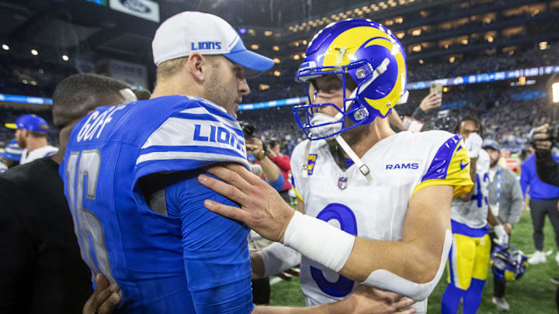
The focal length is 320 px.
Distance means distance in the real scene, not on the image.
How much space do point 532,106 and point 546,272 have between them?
29.5 metres

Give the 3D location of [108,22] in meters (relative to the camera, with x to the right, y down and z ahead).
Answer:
(-10.84, -8.50, 20.17)

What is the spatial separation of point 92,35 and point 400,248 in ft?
87.9

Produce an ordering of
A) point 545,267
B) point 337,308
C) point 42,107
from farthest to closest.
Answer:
1. point 42,107
2. point 545,267
3. point 337,308

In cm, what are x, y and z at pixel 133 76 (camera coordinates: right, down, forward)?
(-1215, -674, 2659)

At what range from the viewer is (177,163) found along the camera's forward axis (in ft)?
2.93

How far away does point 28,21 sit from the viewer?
20031 millimetres

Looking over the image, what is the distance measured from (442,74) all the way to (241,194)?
1383 inches

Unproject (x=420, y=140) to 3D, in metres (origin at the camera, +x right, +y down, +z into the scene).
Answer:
(0.64, -0.07, 1.45)

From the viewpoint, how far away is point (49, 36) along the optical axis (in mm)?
21312

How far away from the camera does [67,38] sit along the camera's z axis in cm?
2145

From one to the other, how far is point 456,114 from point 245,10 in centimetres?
2602

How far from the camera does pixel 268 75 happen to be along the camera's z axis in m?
34.2

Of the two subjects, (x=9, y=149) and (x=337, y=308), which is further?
(x=9, y=149)

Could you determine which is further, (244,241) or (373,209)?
(373,209)

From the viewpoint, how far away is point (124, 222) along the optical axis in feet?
3.22

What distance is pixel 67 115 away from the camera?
1890 millimetres

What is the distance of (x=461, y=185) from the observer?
1336 mm

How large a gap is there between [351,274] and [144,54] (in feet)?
97.0

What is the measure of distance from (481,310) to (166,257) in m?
4.38

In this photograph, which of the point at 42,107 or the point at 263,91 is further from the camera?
the point at 263,91

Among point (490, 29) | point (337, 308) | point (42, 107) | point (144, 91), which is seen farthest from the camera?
point (490, 29)

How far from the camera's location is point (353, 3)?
34.6m
